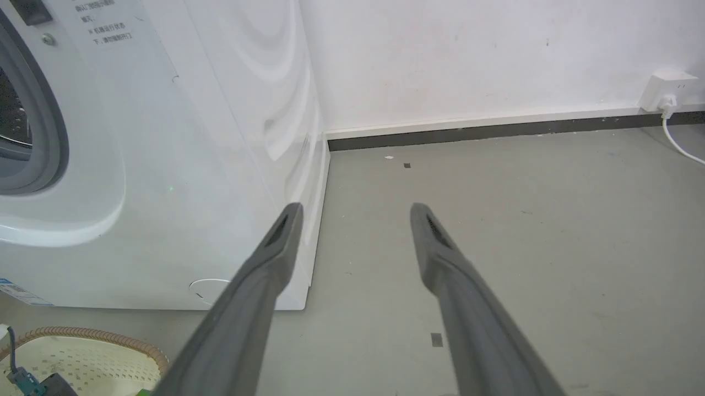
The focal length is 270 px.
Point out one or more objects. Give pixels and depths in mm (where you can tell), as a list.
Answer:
- washing machine [153, 165]: 247 mm
- white cord [667, 131]

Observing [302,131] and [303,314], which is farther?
[302,131]

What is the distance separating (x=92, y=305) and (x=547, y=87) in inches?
44.47

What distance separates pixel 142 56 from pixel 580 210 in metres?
0.76

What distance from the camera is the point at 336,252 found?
576 millimetres

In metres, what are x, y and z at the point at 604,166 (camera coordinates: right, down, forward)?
(0.629, -0.073, 0.650)

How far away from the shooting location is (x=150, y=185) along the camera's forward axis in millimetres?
265

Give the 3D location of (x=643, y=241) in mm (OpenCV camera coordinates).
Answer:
(564, 89, 496)

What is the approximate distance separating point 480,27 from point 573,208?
453 millimetres

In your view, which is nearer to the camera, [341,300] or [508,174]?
[341,300]

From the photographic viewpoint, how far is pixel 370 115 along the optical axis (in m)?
0.76

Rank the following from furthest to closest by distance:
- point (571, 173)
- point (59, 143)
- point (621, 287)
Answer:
1. point (571, 173)
2. point (621, 287)
3. point (59, 143)

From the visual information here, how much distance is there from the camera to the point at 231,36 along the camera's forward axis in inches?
10.67

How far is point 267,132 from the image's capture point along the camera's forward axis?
35.0 cm

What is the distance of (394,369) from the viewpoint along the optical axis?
1.338 feet

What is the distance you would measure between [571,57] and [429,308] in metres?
0.68

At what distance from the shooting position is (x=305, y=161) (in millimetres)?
534

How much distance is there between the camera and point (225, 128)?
0.25 metres
